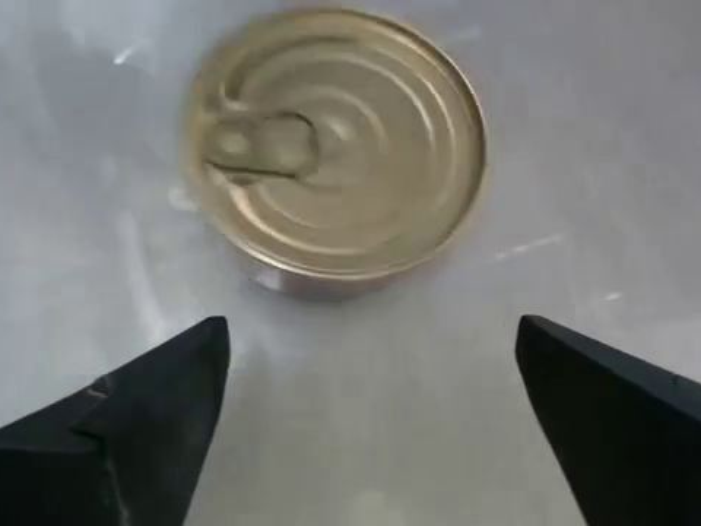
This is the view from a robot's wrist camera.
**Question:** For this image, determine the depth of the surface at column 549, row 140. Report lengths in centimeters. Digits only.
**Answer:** 20

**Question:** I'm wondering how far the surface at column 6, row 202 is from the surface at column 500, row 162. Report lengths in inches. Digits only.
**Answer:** 7

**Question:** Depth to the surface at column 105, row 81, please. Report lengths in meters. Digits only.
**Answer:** 0.18

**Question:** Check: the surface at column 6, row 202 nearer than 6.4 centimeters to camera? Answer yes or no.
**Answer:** no

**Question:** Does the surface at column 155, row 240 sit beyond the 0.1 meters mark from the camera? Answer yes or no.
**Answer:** yes

